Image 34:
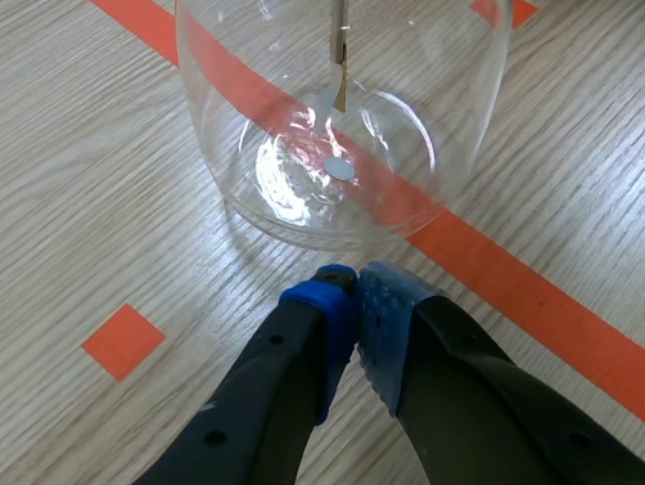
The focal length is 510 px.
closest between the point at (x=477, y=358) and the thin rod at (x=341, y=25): the point at (x=477, y=358)
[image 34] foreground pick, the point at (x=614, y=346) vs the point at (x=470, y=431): the point at (x=470, y=431)
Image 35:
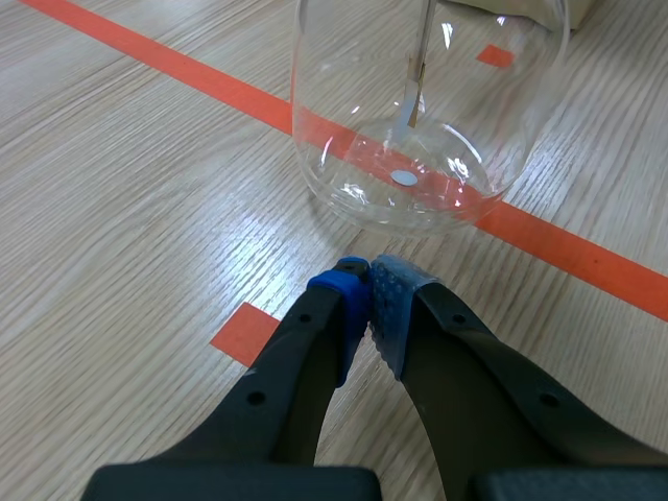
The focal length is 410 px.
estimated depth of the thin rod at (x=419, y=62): 0.146 m
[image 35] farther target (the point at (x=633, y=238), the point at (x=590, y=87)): the point at (x=590, y=87)
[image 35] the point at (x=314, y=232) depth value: 0.170 m
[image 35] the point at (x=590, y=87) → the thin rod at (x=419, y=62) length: 0.134 m
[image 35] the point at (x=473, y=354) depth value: 0.077 m
